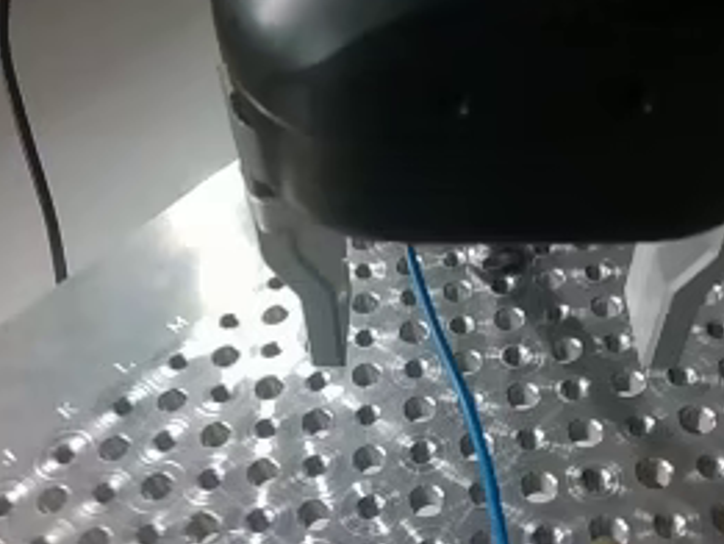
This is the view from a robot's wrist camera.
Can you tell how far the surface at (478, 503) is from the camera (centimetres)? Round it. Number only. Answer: 21
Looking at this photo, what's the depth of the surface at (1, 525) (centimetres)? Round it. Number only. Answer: 23
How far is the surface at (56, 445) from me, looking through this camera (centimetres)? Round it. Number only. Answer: 24
